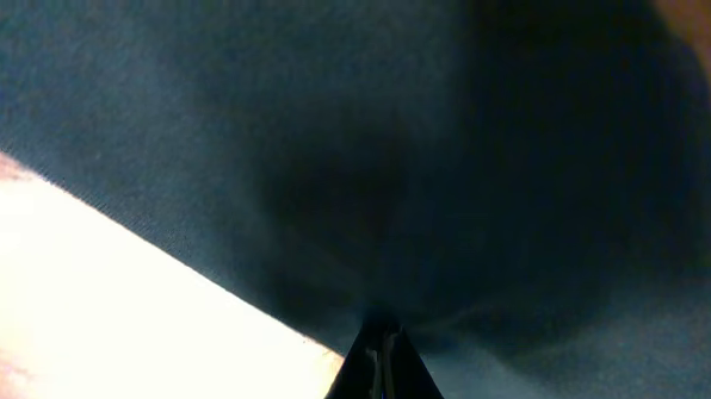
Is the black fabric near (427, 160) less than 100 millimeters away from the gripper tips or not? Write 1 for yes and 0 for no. 1
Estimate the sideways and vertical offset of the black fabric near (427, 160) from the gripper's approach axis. right by 11 millimeters, up by 46 millimeters
